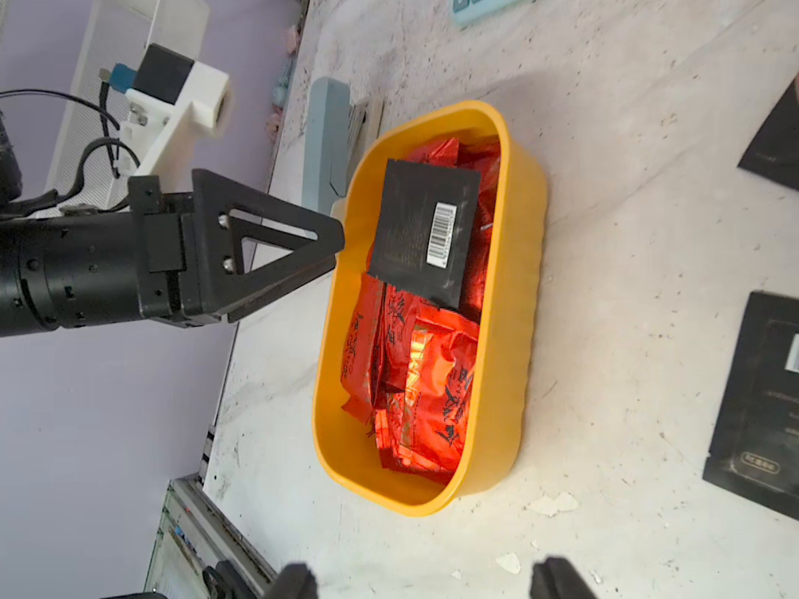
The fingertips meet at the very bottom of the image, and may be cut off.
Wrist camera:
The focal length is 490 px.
The storage box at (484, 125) - right of the hand or not? Answer yes or no.
=> yes
How far in front of the end effector tip, along its axis, is the storage box in cm? Roughly is fine.
=> approx. 28 cm
